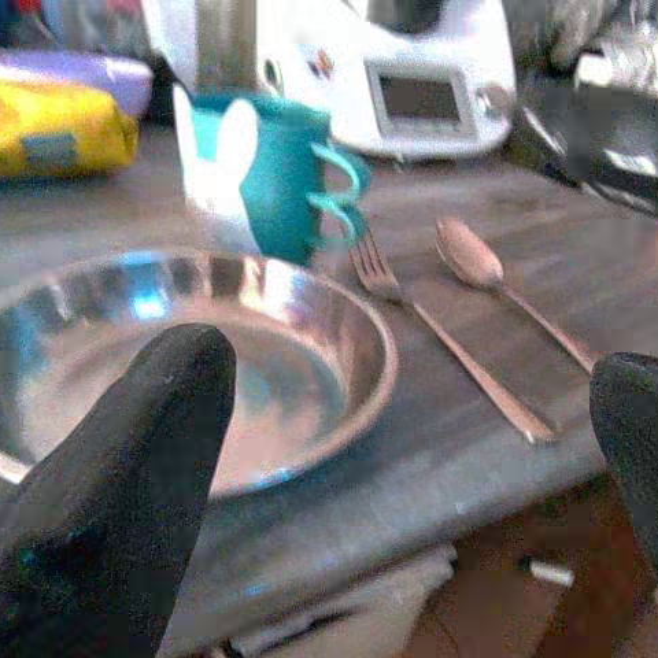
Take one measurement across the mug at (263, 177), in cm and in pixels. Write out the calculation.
True size ≈ 9.3 cm
Endpoints: (183, 168), (365, 189)
Size in pixels = √((365 - 183)² + (189 - 168)²) = 183 px
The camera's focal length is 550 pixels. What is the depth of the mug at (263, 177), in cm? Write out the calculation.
Depth = focal length · true size / size in pixels = 550 · 9.3 / 183 = 28.0 cm
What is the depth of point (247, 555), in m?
0.165
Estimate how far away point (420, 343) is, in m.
0.277
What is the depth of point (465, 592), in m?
0.879
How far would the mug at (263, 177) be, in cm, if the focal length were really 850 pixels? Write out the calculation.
Depth = focal length · true size / size in pixels = 850 · 9.3 / 183 = 43.2 cm
